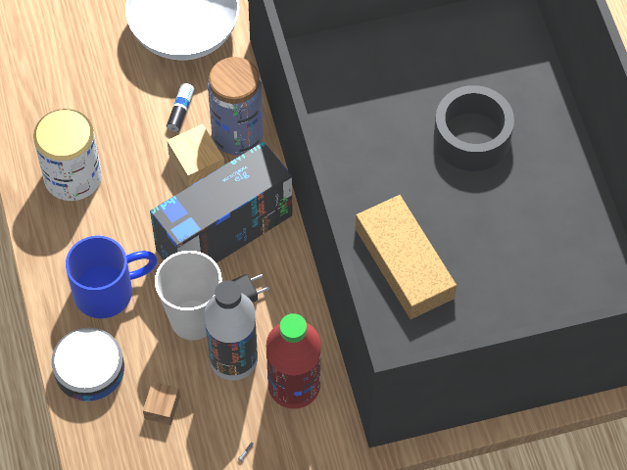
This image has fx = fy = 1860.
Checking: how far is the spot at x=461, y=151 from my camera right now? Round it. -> The spot at x=461, y=151 sits 8 feet from the camera.
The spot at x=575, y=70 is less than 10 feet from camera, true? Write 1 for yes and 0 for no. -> 1
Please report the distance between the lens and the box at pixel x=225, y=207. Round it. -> The box at pixel x=225, y=207 lies at roughly 7 feet from the camera.
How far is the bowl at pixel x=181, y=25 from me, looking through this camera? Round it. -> From where the picture was taken, the bowl at pixel x=181, y=25 is about 8 feet away.
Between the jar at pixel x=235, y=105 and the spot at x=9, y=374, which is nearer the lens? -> Between the spot at x=9, y=374 and the jar at pixel x=235, y=105, the one closer to the camera is the jar at pixel x=235, y=105.
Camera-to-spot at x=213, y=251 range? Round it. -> The spot at x=213, y=251 sits 7 feet from the camera.
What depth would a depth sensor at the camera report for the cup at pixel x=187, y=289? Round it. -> From the viewpoint of this photo, the cup at pixel x=187, y=289 is 7 feet away.
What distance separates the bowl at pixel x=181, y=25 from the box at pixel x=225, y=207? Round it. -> Straight-line distance, the bowl at pixel x=181, y=25 to the box at pixel x=225, y=207: 1 foot.
